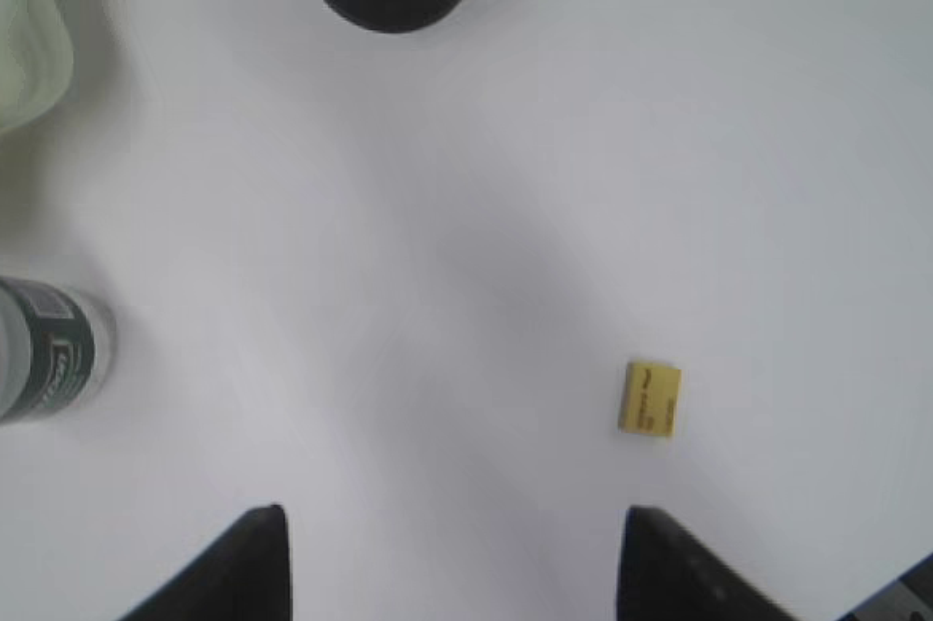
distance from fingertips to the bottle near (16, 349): 0.20 m
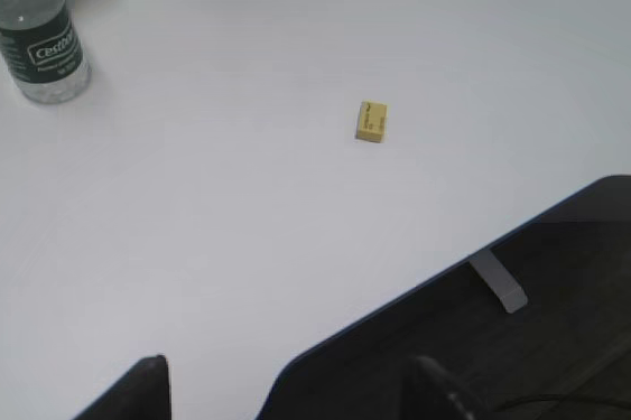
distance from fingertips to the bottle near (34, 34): 0.36 m
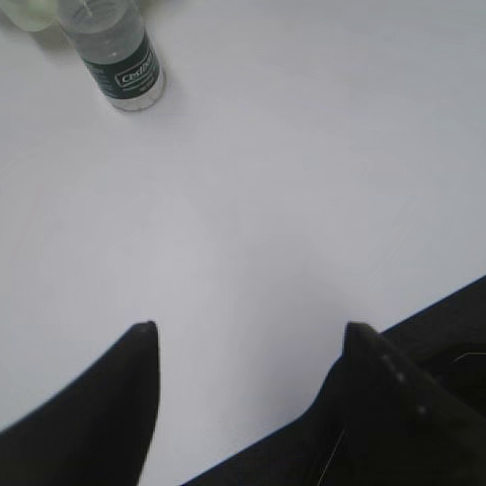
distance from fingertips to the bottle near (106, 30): 0.32 m
